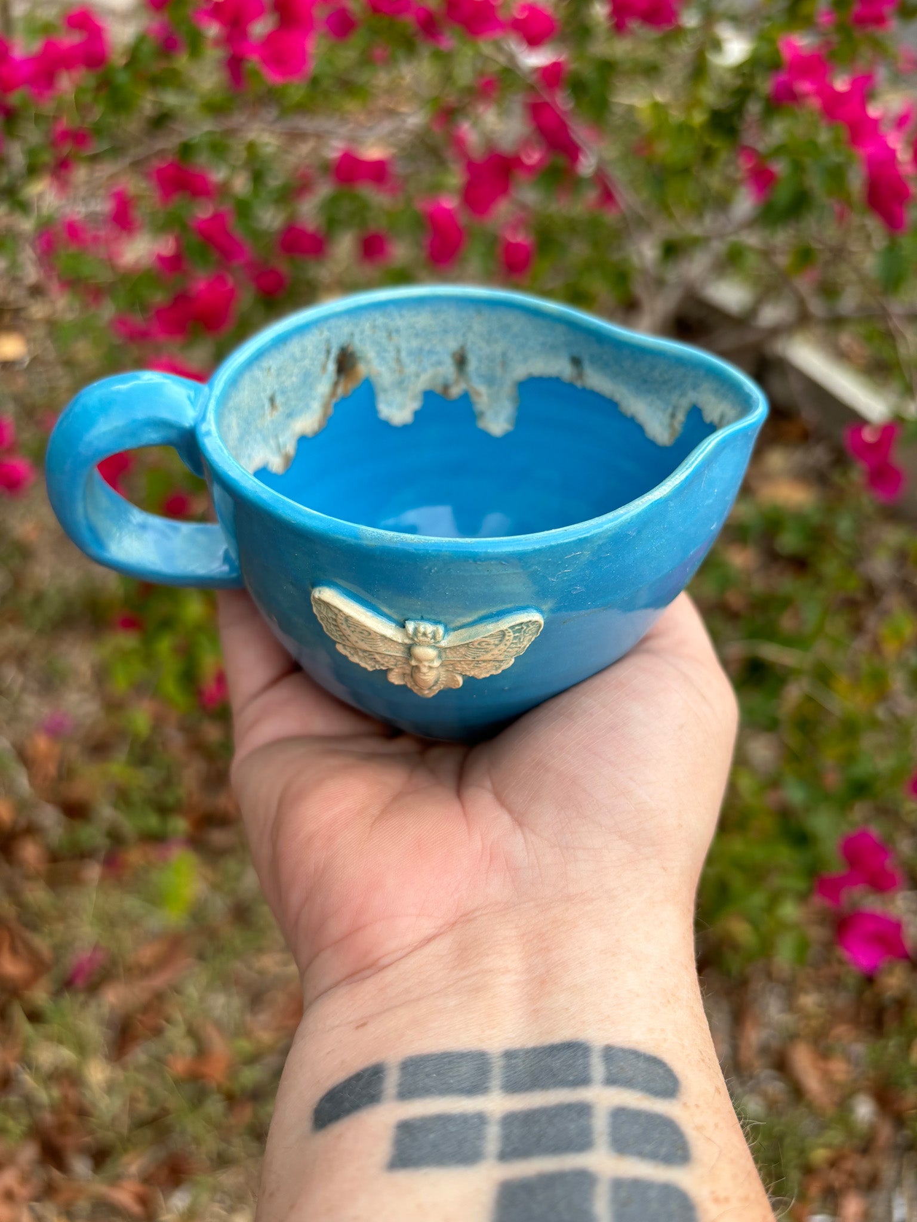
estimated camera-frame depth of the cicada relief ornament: 28.8 centimetres
